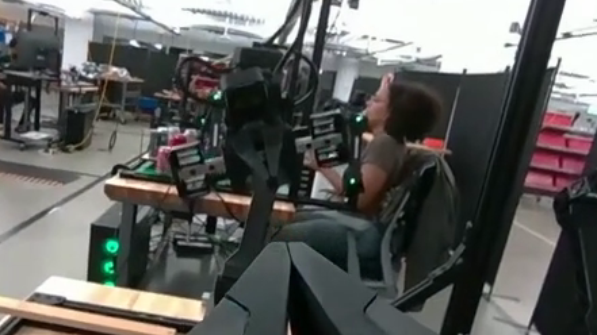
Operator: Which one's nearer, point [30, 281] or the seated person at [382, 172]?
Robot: The seated person at [382, 172].
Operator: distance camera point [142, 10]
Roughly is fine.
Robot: 507cm.
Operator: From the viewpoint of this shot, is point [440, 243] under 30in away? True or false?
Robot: False.
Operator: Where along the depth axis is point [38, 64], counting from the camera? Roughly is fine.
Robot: 503cm.
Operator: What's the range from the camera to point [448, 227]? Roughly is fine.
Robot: 198cm.
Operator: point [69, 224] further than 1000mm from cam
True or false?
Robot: True.
